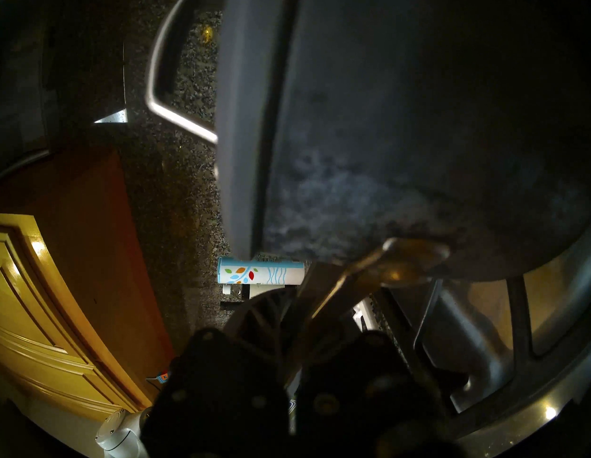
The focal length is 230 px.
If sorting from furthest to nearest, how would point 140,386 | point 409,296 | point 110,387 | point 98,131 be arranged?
point 140,386 → point 110,387 → point 98,131 → point 409,296

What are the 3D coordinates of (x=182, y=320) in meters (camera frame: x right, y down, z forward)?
(-0.432, 0.351, 0.836)

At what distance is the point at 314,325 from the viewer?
2.94 inches

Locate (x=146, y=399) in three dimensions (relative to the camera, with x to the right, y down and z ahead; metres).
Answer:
(-0.500, 0.576, 0.643)

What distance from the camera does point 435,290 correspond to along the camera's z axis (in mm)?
144

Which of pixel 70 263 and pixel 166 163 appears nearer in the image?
pixel 70 263

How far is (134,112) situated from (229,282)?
16.92 inches

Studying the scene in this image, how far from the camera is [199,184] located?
0.54 meters

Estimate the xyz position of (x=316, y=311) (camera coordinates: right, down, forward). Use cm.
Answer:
(0.7, 2.6, 7.2)

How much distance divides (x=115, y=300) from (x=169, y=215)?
0.25m

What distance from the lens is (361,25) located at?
0.096 feet

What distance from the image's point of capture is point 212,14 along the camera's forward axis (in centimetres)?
34.8

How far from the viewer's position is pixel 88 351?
1.407 feet

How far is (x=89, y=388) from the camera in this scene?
53.1 cm

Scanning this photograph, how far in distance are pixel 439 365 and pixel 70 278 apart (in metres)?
0.52

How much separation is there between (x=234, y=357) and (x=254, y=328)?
18 millimetres

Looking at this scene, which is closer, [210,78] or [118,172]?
[210,78]

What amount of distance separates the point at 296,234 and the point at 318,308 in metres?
0.03

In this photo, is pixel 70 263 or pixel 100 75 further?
pixel 100 75

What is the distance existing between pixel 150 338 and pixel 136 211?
466 mm

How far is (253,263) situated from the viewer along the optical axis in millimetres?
551

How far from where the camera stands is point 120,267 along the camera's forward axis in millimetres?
516

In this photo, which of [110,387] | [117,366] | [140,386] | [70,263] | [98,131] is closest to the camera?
[70,263]
